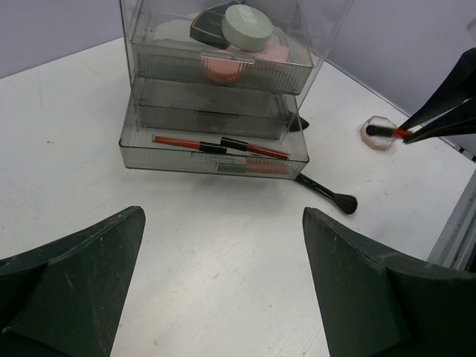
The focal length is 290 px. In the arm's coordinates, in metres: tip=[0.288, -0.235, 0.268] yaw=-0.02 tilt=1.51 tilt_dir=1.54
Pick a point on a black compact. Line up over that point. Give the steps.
Black compact: at (208, 30)
Spot straight below the gripper: (191, 314)
Error right in the image ≈ -0.017 m (as if seen from straight overhead; perspective puts the point's pixel right of the landing spot)
Error up in the image ≈ 0.374 m
Image right, in the arm's axes = (cos(yaw), sin(yaw)) = (cos(-0.02), sin(-0.02)) = (1.000, -0.020)
Image up, in the arm's axes = (-sin(yaw), cos(yaw)) = (0.020, 1.000)
Move = error right × image right + error up × image up = -0.017 × (1.000, -0.020) + 0.374 × (0.020, 1.000) = (-0.010, 0.374) m
Target = tip + move = (0.288, -0.235) + (-0.010, 0.374) = (0.278, 0.139) m
Distance to move = √((-0.010)² + 0.374²) = 0.374 m
Already lined up (within 0.02 m)? 0.374 ≥ 0.02, so no
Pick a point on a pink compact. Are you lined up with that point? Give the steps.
Pink compact: at (224, 66)
Spot straight below the gripper: (191, 314)
Error right in the image ≈ 0.008 m
Error up in the image ≈ 0.277 m
Image right, in the arm's axes = (cos(yaw), sin(yaw)) = (cos(-0.02), sin(-0.02)) = (1.000, -0.020)
Image up, in the arm's axes = (-sin(yaw), cos(yaw)) = (0.020, 1.000)
Move = error right × image right + error up × image up = 0.008 × (1.000, -0.020) + 0.277 × (0.020, 1.000) = (0.014, 0.277) m
Target = tip + move = (0.288, -0.235) + (0.014, 0.277) = (0.302, 0.042) m
Distance to move = √(0.014² + 0.277²) = 0.277 m
Lined up (within 0.02 m)? 0.277 ≥ 0.02, so no
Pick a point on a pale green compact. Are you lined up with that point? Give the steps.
Pale green compact: at (247, 26)
Spot straight below the gripper: (191, 314)
Error right in the image ≈ 0.038 m
Error up in the image ≈ 0.360 m
Image right, in the arm's axes = (cos(yaw), sin(yaw)) = (cos(-0.02), sin(-0.02)) = (1.000, -0.020)
Image up, in the arm's axes = (-sin(yaw), cos(yaw)) = (0.020, 1.000)
Move = error right × image right + error up × image up = 0.038 × (1.000, -0.020) + 0.360 × (0.020, 1.000) = (0.045, 0.359) m
Target = tip + move = (0.288, -0.235) + (0.045, 0.359) = (0.333, 0.124) m
Distance to move = √(0.045² + 0.359²) = 0.362 m
Lined up (within 0.02 m)? 0.362 ≥ 0.02, so no
